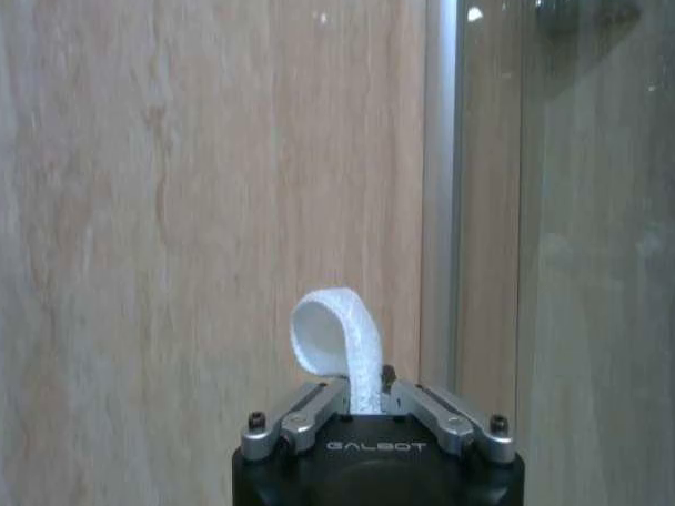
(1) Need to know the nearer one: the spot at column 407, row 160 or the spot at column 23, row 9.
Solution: The spot at column 23, row 9
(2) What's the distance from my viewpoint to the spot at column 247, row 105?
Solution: 273 mm
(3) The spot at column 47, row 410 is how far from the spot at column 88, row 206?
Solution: 83 mm
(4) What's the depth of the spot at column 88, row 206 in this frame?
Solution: 201 mm
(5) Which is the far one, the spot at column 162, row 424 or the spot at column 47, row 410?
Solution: The spot at column 162, row 424
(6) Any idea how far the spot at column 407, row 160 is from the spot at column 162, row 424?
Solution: 344 mm
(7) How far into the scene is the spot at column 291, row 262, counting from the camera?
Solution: 313 mm
